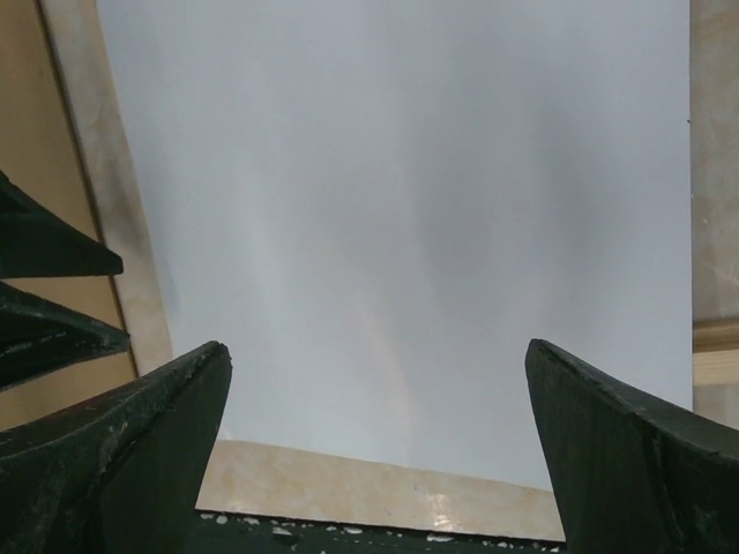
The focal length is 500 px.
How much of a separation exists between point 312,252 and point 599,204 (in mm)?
156

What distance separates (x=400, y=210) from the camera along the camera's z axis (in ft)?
0.862

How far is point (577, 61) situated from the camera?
0.685 ft

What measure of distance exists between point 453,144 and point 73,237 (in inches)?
9.50

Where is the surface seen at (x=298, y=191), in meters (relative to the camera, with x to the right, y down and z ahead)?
(-0.040, -0.049, 0.289)

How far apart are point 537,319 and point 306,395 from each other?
0.157m

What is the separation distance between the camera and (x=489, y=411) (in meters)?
0.269

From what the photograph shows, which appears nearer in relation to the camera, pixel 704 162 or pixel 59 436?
pixel 59 436

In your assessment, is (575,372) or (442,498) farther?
(442,498)

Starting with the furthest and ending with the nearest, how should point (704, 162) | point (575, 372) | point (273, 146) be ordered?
point (273, 146)
point (704, 162)
point (575, 372)

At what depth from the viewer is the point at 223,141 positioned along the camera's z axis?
304 millimetres

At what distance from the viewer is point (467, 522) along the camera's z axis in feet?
0.972

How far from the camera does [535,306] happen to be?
243 mm

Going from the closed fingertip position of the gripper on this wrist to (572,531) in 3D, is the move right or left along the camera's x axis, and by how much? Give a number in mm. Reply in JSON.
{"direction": "right", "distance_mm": 44}

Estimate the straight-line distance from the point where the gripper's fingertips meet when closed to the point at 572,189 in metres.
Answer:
0.130

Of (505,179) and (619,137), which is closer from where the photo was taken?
(619,137)

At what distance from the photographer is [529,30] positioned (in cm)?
21.4

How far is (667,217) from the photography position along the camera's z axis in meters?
0.207

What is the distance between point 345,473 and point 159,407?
0.251m

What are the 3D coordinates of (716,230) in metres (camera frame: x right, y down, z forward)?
(0.144, -0.019, 0.200)

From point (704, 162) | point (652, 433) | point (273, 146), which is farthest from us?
point (273, 146)

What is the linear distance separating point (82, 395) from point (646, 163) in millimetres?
462

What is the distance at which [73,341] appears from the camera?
274 millimetres

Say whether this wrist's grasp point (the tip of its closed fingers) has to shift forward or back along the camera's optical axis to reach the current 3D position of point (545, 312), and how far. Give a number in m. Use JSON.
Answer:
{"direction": "forward", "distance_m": 0.092}

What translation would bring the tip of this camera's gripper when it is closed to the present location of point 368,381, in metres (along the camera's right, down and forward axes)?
(-0.003, 0.041, 0.148)

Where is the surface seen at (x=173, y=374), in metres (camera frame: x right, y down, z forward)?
(-0.044, 0.022, 0.113)

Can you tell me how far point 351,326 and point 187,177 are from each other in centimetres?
14.4
